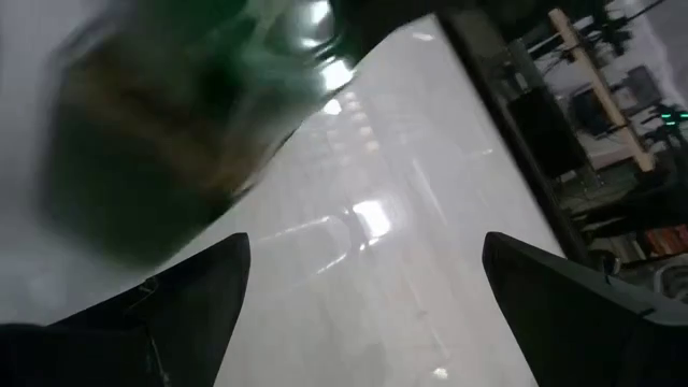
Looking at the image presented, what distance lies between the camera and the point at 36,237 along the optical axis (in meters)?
0.113

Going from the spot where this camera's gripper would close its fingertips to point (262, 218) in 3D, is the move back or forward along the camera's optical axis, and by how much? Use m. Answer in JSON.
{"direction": "forward", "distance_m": 0.064}

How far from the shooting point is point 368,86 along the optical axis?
29.1cm

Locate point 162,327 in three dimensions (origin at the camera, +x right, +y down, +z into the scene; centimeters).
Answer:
(-3.3, 2.4, 6.3)

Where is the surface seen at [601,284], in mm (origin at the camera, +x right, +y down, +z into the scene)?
(53, 19, 71)

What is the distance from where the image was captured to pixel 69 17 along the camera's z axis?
5.86 inches

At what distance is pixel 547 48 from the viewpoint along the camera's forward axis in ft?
8.704

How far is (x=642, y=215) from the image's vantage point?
2989 millimetres

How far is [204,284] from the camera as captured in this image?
0.078m

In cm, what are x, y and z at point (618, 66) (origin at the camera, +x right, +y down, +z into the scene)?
(210.3, -97.3, 263.7)

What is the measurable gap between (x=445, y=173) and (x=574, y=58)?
2.916 metres

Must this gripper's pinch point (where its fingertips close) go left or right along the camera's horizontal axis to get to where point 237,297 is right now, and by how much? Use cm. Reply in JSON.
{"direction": "left", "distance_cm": 4.0}

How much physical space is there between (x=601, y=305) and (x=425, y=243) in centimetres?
19.0

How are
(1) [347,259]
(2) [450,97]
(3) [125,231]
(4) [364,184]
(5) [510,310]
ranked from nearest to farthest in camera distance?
(5) [510,310] < (3) [125,231] < (1) [347,259] < (4) [364,184] < (2) [450,97]

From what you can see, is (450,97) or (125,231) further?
(450,97)

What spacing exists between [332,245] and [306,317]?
0.142 feet

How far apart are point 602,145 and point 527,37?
1.003 metres

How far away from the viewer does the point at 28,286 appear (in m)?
0.107

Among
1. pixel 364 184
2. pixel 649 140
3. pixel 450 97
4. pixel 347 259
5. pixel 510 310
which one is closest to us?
pixel 510 310

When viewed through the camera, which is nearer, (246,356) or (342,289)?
(246,356)

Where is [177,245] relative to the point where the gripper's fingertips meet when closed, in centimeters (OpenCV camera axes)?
(-7.7, 0.2, 3.1)

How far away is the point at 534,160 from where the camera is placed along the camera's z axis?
466 millimetres

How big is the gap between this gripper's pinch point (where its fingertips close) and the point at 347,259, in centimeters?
9.2

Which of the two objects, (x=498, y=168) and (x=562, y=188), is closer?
(x=498, y=168)

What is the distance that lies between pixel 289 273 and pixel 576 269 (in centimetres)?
12.3

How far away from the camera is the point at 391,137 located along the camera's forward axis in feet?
0.928

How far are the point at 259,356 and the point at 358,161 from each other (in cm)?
13.9
